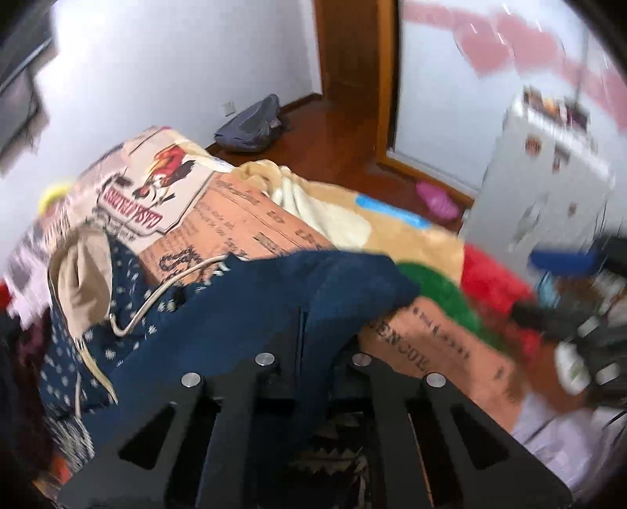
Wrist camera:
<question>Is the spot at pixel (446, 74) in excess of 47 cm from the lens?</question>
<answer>Yes</answer>
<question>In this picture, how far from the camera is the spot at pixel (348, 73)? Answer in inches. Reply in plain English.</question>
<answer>In camera coordinates, the spot at pixel (348, 73) has a depth of 56.1 in.</answer>
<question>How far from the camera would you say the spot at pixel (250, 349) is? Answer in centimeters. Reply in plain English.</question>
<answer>The camera sees the spot at pixel (250, 349) at a depth of 12.1 cm.</answer>
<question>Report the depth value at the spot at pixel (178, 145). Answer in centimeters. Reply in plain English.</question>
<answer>The camera sees the spot at pixel (178, 145) at a depth of 49.6 cm.</answer>
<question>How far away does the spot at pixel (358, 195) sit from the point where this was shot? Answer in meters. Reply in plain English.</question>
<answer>The camera is separated from the spot at pixel (358, 195) by 0.308 m.</answer>
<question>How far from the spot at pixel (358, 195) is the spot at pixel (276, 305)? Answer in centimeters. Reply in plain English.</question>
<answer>The spot at pixel (276, 305) and the spot at pixel (358, 195) are 21.6 cm apart.</answer>
